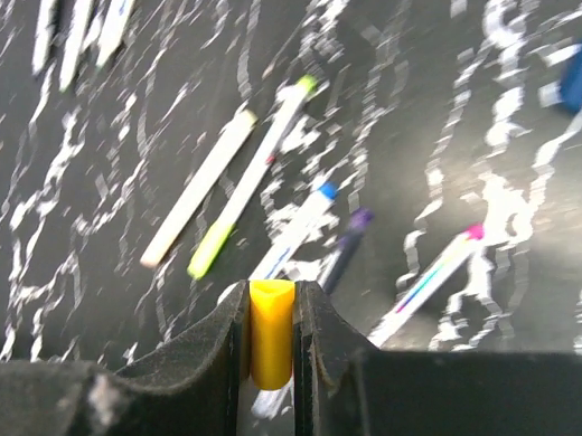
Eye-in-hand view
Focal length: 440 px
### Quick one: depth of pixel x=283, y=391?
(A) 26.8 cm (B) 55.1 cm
A

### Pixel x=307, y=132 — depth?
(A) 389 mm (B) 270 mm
B

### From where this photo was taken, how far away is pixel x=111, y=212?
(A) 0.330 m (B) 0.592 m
A

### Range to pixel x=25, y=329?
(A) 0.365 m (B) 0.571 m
A

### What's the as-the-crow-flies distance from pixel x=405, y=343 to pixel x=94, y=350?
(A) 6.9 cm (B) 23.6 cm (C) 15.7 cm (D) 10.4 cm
B

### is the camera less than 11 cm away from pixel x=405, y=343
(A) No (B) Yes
A

